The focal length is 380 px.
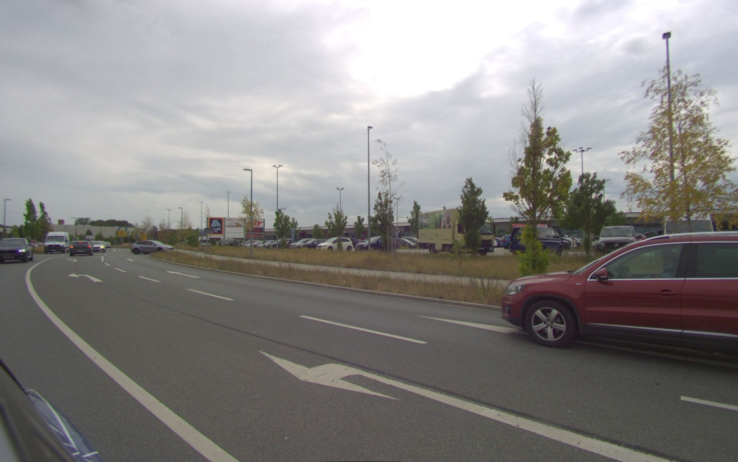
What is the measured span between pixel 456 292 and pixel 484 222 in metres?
14.3

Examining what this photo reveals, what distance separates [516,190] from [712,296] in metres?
6.31

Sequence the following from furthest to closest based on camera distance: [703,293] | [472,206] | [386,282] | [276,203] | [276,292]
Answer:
1. [276,203]
2. [472,206]
3. [386,282]
4. [276,292]
5. [703,293]

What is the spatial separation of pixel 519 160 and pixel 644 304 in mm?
5790

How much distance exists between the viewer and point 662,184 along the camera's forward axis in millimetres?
12801

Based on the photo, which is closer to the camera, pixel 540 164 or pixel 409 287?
pixel 540 164

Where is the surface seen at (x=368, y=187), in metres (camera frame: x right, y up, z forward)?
(0.45, 3.47, 32.43)

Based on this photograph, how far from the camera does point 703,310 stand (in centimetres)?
450

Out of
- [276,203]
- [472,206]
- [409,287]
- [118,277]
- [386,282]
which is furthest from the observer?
[276,203]

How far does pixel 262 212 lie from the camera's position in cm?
3733

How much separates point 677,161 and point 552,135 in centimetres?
632

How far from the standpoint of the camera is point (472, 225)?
24.6 metres

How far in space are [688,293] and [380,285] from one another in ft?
29.6

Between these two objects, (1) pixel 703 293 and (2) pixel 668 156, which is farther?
(2) pixel 668 156

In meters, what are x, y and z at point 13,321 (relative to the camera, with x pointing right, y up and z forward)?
(-6.58, -1.68, 7.21)

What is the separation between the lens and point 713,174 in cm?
1157

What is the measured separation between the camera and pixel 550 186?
9652 millimetres

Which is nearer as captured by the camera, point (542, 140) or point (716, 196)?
point (542, 140)

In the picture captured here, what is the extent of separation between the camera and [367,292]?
1162 cm

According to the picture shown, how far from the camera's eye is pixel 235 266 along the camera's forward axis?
2005 cm

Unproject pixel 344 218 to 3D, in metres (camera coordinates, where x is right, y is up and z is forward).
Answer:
(-1.70, 1.00, 35.24)

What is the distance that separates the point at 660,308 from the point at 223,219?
178 feet

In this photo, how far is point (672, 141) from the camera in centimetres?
1361
